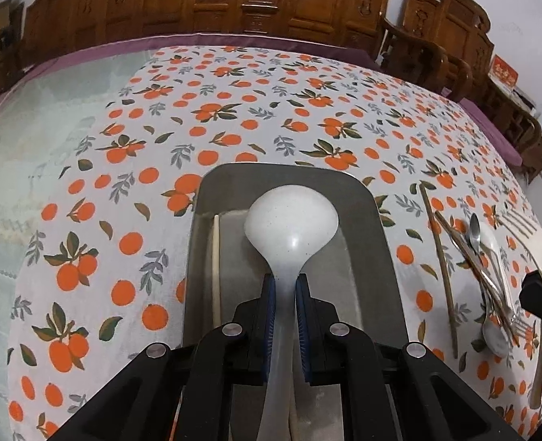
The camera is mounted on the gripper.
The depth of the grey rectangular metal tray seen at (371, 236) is 16.9 cm.
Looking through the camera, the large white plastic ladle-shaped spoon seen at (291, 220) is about 12.8 cm away.
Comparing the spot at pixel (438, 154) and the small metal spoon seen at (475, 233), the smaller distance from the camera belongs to the small metal spoon seen at (475, 233).
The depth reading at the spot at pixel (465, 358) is 15.3 cm.
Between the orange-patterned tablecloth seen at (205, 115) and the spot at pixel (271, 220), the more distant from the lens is the orange-patterned tablecloth seen at (205, 115).
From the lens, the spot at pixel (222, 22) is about 84.6 cm away.
